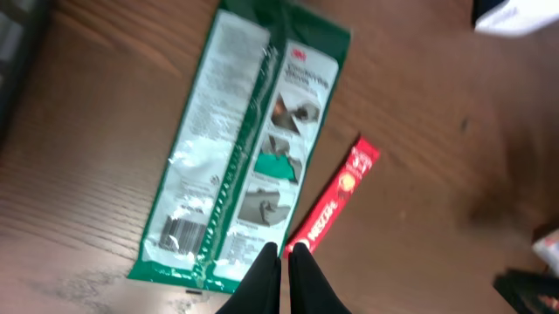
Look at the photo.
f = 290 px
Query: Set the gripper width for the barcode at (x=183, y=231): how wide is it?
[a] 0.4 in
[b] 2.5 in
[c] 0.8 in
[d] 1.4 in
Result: d
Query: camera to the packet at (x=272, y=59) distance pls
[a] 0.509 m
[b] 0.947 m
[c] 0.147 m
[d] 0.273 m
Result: d
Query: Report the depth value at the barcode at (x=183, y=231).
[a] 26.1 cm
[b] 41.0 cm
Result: a
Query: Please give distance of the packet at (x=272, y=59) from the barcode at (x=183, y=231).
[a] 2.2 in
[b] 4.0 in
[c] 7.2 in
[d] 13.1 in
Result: c
